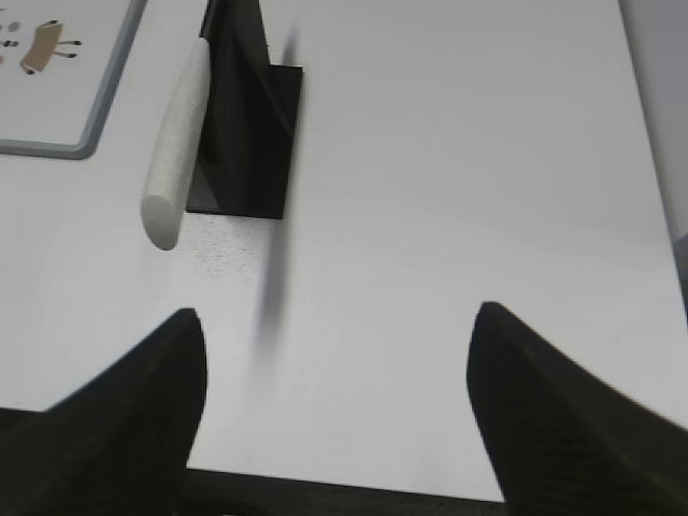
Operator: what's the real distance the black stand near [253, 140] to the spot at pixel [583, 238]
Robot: About 27.3 cm
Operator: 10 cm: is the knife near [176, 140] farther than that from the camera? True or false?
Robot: True
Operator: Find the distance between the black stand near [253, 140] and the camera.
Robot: About 42.3 cm
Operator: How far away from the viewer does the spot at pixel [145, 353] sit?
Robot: About 9.4 cm
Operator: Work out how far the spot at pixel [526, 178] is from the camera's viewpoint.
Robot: About 44.1 cm
